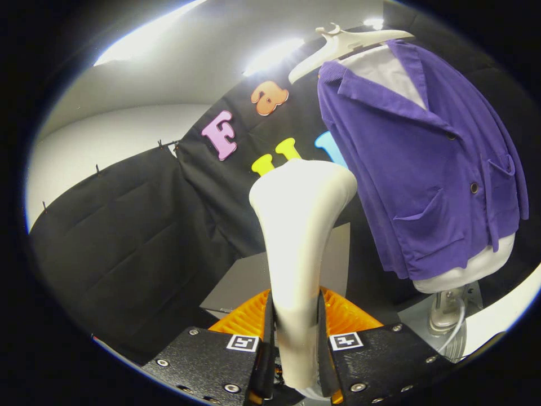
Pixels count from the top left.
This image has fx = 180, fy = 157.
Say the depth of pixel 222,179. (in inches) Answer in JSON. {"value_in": 44}
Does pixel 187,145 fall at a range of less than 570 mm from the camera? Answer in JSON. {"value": false}
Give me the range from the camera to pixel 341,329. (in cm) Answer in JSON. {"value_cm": 7}
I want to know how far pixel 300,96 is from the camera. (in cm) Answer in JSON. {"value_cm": 76}
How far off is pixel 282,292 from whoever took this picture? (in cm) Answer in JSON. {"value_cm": 10}
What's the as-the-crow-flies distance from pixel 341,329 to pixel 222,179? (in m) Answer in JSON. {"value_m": 1.12}
